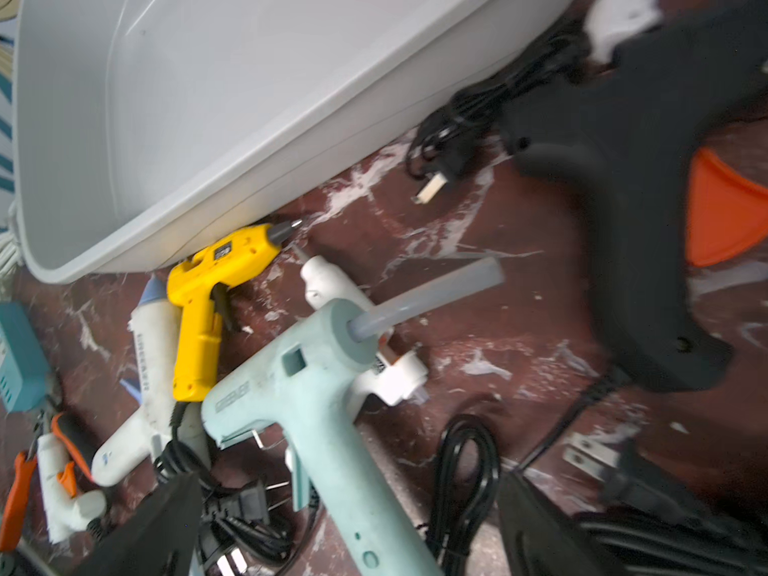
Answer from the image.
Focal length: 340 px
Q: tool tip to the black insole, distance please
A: Not visible.
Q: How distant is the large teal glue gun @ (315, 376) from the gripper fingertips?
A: 8.5 cm.
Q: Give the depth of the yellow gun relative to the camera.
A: 27.3 cm.
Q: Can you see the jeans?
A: No.
